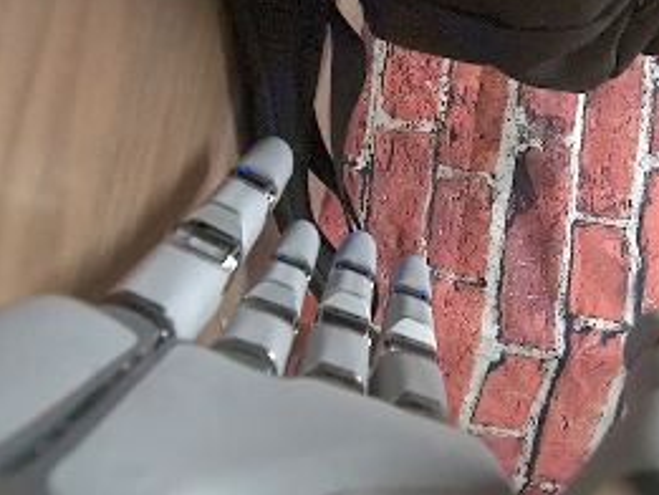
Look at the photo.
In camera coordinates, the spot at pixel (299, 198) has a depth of 10.3 inches.
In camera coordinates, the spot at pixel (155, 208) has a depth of 6.6 inches.
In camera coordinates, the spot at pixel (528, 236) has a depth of 20.3 inches.
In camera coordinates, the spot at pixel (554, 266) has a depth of 20.1 inches.
